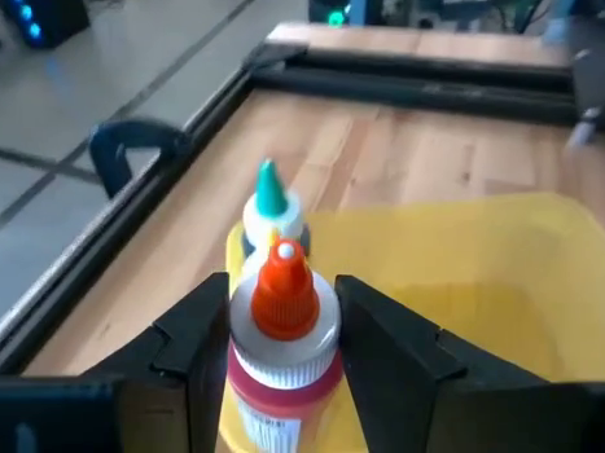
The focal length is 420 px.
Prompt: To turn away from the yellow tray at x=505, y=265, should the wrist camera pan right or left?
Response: Left

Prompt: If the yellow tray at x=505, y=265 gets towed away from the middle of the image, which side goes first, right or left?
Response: Right

